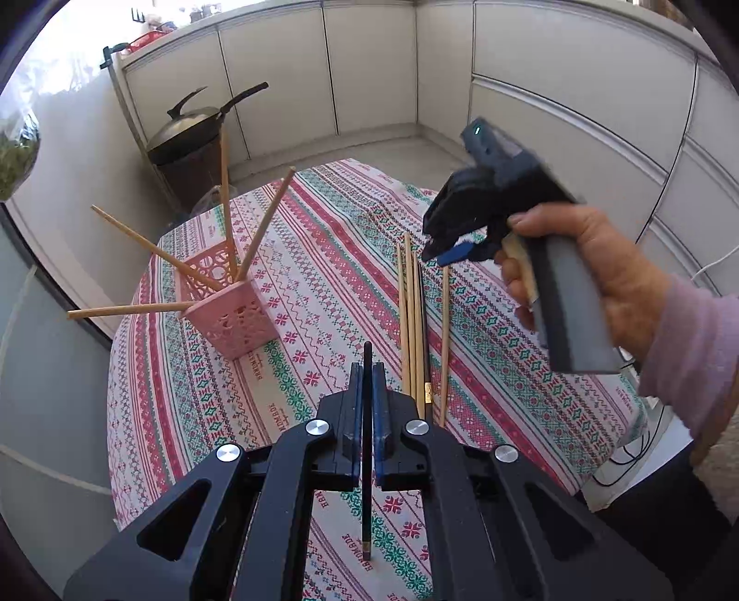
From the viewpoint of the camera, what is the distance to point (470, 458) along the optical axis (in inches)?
2.59

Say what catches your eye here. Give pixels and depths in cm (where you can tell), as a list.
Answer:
- lid (189, 127): 60.5 cm
- pink holder (226, 303): 22.7 cm
- patterned tablecloth (323, 258): 37.2 cm
- black chopstick (367, 462)

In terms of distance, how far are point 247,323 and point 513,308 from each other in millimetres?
290

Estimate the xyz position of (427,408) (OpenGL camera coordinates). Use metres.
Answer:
(0.052, -0.096, -0.242)

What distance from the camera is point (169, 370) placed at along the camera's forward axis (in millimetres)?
282

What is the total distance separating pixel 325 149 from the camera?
1.158 meters

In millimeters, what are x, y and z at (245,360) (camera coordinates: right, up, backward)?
(-138, -64, -289)

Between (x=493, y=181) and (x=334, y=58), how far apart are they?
1140mm

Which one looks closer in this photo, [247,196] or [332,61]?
[247,196]

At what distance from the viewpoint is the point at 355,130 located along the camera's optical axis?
3.708 feet

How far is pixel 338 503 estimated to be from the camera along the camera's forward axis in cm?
19.8

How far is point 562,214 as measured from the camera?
0.129 metres

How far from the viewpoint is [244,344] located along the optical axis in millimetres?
283

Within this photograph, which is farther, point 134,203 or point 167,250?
point 134,203

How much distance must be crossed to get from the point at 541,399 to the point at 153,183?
129.8cm

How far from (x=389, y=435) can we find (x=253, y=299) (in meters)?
0.210

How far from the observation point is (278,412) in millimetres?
252

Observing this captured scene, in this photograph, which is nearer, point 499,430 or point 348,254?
point 499,430
